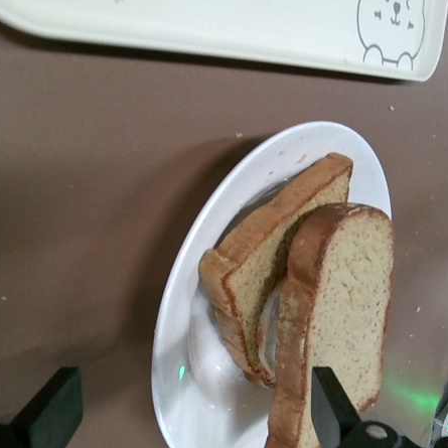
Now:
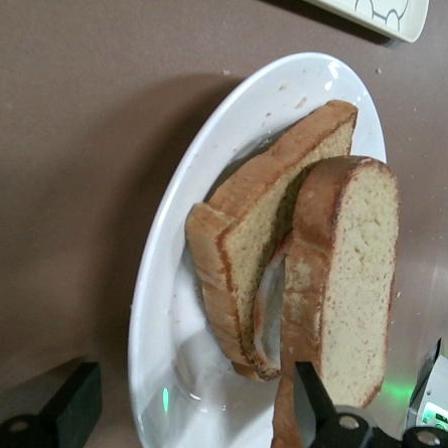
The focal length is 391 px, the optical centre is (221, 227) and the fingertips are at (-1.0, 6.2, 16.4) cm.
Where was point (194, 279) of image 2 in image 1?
[209, 303]
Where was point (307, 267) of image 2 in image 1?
[296, 301]
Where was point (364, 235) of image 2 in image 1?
[353, 271]
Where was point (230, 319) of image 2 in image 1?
[236, 338]
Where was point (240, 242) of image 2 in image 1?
[242, 279]
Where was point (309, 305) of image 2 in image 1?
[296, 332]
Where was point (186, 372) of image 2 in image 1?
[201, 376]
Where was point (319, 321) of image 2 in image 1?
[304, 345]
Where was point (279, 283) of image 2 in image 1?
[277, 310]
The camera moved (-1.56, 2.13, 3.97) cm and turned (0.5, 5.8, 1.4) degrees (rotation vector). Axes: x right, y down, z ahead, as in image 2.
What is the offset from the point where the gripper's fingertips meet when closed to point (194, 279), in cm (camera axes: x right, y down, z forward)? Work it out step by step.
Match in image 1: (209, 303)
Lens distortion: small
Without the rotation = (209, 303) rotated by (-0.5, -5.8, -1.4) degrees = (171, 308)
Shift in y = 308 - 279 = 29 px
Pixels from centre = 308 - 227 = 81 px
Depth = (focal length · move down - pixels from centre · move ahead) / shift = (391 · 2.13 - 81 · 3.97) / 29 = (832.83 - 321.57) / 29 = 511.26 / 29 = 17.6 cm
Right of the camera = (x - centre x) · depth / focal length = (194 - 221) · 17.6 / 391 = -1.2 cm
Down from the camera = (y - centre y) · depth / focal length = (279 - 227) · 17.6 / 391 = 2.3 cm
Offset = (right, down, depth) - fingertips = (-1.2, 2.3, 17.6) - (-1.0, 6.2, 16.4) = (-0.2, -3.9, 1.2) cm
Between the fingers? no
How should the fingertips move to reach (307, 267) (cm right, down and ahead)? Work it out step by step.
Match in image 1: (296, 301)
Lens distortion: small
Without the rotation = (296, 301) rotated by (-0.5, -5.8, -1.4) degrees = (257, 302)
Shift in x = 257 - 307 = -50 px
Pixels from centre = 257 - 221 = 36 px
Depth = (focal length · move right - pixels from centre · move ahead) / shift = (391 · (-1.56) - 36 · 3.97) / (-50) = (-609.96 - 142.92) / (-50) = -752.88 / (-50) = 15.1 cm
Right of the camera = (x - centre x) · depth / focal length = (307 - 221) · 15.1 / 391 = 3.3 cm
Down from the camera = (y - centre y) · depth / focal length = (267 - 227) · 15.1 / 391 = 1.5 cm
Offset = (right, down, depth) - fingertips = (3.3, 1.5, 15.1) - (-1.0, 6.2, 16.4) = (4.3, -4.7, -1.3) cm
Between the fingers? no
